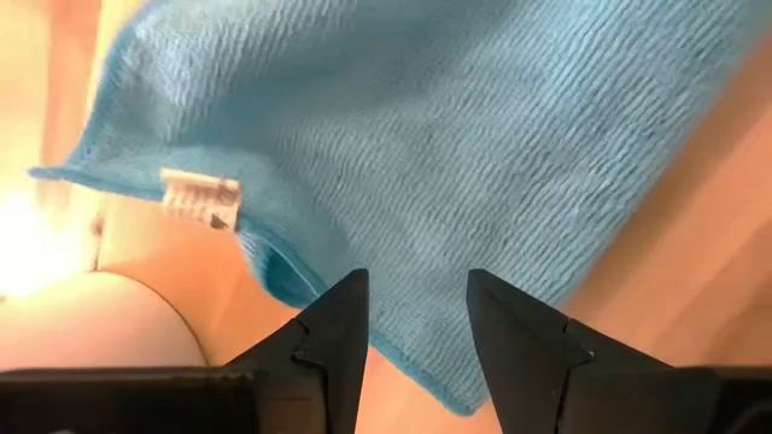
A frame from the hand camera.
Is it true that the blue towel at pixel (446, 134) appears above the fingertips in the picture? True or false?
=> True.
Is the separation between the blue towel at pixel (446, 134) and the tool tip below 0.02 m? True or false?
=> False.
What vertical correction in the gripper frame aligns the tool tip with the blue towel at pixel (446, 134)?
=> 0.039 m up.
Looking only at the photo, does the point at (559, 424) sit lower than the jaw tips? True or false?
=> True.
